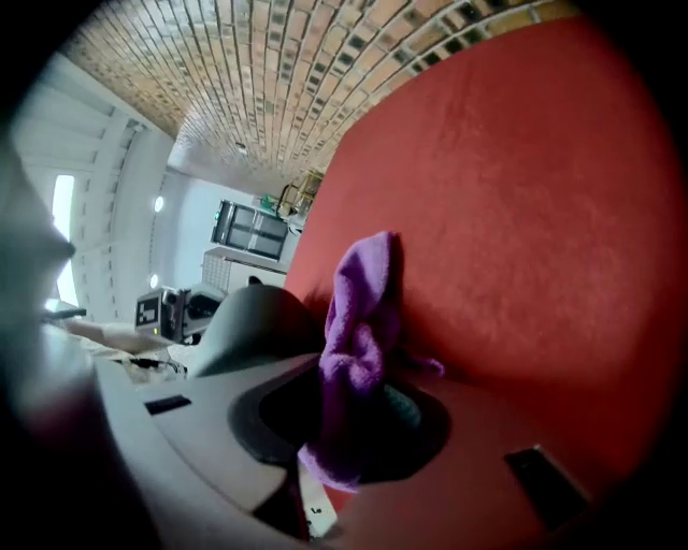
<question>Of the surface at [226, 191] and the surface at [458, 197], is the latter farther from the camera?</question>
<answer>no</answer>
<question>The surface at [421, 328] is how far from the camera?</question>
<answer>9.8 centimeters</answer>
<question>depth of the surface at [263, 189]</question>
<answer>335.6 centimeters</answer>
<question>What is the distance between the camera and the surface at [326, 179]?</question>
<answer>42.7 centimeters</answer>
